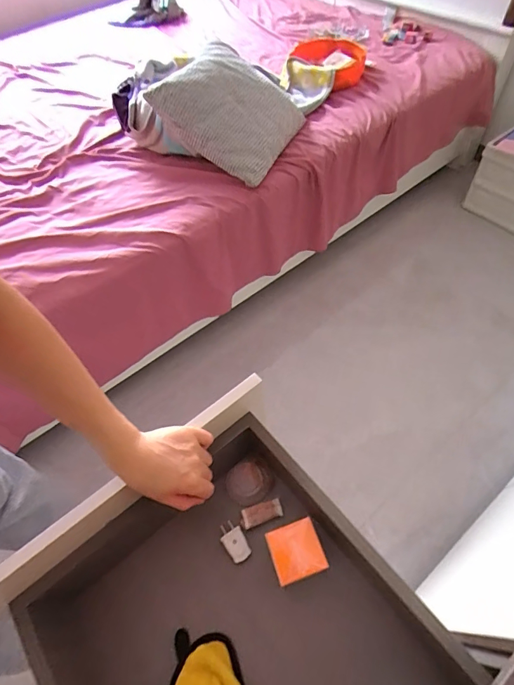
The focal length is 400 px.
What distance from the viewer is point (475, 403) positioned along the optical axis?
1181mm

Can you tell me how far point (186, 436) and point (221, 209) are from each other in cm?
74.9

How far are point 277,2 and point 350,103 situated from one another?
51.09 inches

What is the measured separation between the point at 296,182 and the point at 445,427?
2.804 feet

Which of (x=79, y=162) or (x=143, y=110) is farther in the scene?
(x=79, y=162)

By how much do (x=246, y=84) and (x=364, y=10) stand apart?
3.425 ft

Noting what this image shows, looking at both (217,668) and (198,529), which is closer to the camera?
(217,668)

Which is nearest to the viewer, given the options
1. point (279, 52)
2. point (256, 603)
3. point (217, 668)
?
point (217, 668)

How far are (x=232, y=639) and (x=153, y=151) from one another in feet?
4.156

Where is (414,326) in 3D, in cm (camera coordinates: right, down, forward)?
(56.0, -5.7, 140.2)

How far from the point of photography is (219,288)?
4.042ft

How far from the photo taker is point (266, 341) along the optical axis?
4.749 feet

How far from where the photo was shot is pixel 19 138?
1388 millimetres

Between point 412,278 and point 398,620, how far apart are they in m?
1.322

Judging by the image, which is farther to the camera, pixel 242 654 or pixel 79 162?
pixel 79 162

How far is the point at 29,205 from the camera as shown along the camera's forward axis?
3.726 ft

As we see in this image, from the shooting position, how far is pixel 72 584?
0.558m

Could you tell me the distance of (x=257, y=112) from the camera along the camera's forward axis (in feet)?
3.564

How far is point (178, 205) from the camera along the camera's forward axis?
108.8 centimetres

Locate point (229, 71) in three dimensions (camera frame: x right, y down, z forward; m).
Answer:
(-0.078, -0.769, 1.120)

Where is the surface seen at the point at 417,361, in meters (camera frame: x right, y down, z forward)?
(0.523, 0.061, 1.289)

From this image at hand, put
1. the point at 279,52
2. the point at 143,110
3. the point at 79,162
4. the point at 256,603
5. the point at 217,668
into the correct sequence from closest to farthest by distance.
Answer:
the point at 217,668 < the point at 256,603 < the point at 143,110 < the point at 79,162 < the point at 279,52

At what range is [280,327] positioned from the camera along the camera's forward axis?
1460 mm
